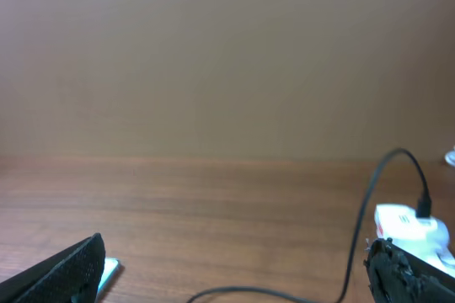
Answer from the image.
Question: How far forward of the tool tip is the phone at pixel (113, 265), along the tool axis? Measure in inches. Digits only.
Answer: 7.2

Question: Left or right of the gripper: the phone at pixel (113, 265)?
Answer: left

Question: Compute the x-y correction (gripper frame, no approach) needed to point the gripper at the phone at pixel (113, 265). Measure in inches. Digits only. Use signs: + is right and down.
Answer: [-6.3, 8.2]

